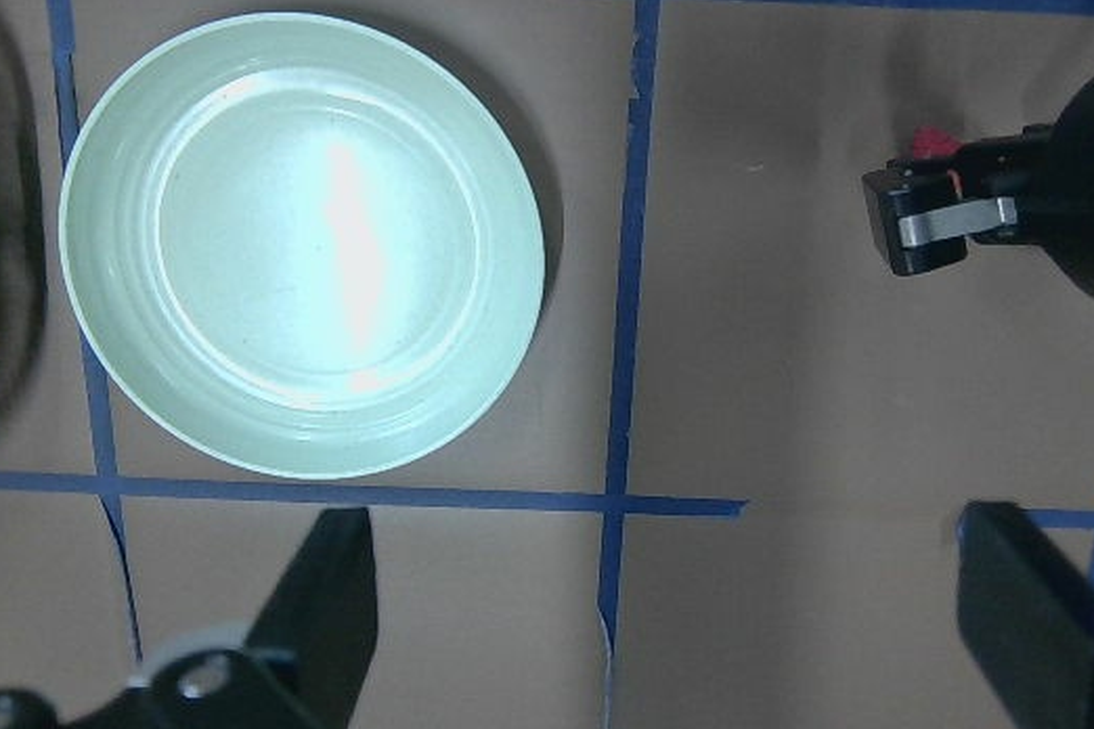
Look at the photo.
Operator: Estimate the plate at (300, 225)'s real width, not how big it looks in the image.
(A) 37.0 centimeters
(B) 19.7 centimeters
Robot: (B)
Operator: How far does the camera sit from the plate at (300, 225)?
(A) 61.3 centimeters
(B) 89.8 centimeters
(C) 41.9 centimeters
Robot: (C)
